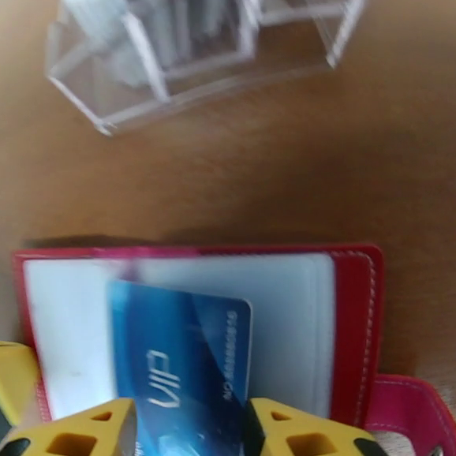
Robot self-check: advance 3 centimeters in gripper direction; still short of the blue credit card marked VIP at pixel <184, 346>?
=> no
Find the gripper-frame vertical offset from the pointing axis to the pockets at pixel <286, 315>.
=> up by 2.1 centimeters
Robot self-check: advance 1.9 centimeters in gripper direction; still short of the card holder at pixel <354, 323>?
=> no
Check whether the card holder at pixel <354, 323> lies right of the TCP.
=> yes
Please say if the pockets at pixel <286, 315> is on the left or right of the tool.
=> right
